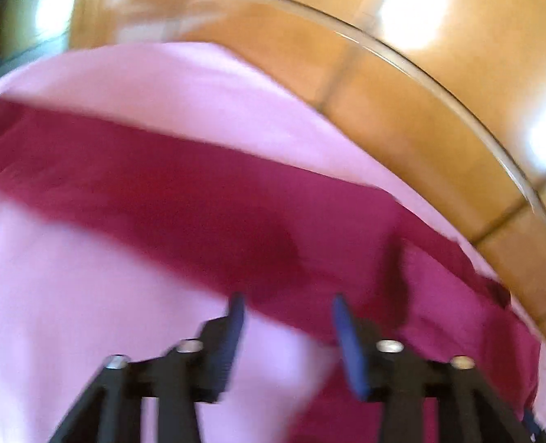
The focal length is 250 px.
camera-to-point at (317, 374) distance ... 132 mm
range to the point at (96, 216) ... 140 mm
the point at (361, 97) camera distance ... 371 mm
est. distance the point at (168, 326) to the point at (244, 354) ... 46 mm
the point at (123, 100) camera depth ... 222 mm
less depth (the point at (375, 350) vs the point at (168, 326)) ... The point at (375, 350)
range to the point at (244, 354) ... 127 mm
